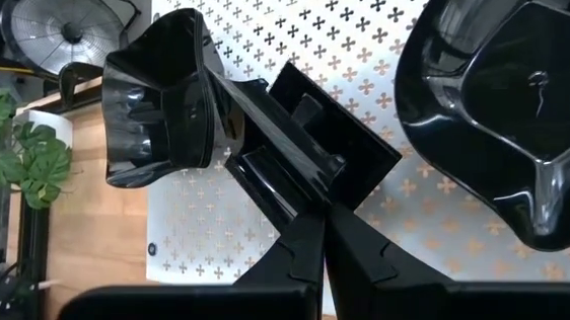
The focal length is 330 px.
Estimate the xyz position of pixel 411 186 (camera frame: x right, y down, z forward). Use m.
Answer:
(0.054, 0.012, 0.140)

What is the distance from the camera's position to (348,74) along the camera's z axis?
6.30 inches

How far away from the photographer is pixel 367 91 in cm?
15.4

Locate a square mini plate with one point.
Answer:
(319,146)

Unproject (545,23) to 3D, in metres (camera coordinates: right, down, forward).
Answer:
(0.082, -0.043, 0.099)

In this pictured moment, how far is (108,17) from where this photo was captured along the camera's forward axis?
1.839 m

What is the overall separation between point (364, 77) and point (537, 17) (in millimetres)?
70

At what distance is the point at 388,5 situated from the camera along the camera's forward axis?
15.1 centimetres

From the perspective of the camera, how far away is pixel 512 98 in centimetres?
10.1

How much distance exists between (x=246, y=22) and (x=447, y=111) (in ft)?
0.446

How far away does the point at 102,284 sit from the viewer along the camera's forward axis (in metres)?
0.510

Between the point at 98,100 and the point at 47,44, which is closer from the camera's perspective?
the point at 98,100

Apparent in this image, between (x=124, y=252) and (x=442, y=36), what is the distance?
1.653 feet

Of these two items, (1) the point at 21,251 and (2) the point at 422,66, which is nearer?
(2) the point at 422,66

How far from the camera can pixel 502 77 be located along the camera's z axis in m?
0.103

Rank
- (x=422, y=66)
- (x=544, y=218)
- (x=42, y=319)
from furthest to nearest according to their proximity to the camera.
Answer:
(x=42, y=319)
(x=422, y=66)
(x=544, y=218)

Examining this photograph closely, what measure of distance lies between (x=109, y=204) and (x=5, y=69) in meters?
2.175

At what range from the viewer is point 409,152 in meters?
0.141
